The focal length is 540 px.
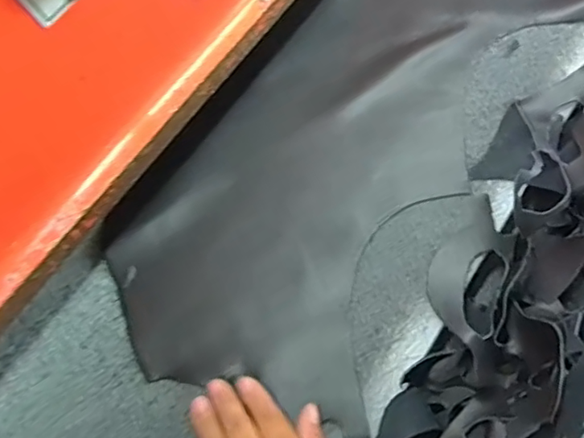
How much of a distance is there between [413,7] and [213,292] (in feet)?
1.19

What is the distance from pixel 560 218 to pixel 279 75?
307 mm

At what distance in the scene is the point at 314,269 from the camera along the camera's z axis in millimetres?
474

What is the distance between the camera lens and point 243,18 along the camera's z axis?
0.50 m

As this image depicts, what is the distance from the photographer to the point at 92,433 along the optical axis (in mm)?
460

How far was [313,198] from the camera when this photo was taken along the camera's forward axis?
0.50 meters

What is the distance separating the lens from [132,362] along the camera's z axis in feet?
1.57

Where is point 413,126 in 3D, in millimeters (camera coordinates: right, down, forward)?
(118, -89, 506)

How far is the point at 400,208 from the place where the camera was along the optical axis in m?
0.48

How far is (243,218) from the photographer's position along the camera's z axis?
497mm

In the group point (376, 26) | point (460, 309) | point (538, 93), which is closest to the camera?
point (460, 309)

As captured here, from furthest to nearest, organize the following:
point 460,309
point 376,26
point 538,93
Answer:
1. point 376,26
2. point 538,93
3. point 460,309

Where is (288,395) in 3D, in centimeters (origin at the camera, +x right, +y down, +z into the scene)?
(0.0, 13.6, 44.6)

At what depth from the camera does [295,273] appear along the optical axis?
47.6 cm

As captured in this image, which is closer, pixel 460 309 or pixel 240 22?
pixel 460 309

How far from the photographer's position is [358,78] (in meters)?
0.54

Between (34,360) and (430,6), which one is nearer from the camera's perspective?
(34,360)

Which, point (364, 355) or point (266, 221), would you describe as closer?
point (364, 355)

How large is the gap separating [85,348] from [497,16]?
503 millimetres

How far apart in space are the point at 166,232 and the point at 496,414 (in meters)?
0.31

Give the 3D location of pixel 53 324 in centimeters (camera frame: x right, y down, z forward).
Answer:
(-19.9, 8.6, 50.2)

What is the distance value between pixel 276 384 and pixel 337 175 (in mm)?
186

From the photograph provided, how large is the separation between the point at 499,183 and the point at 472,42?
16.3 cm
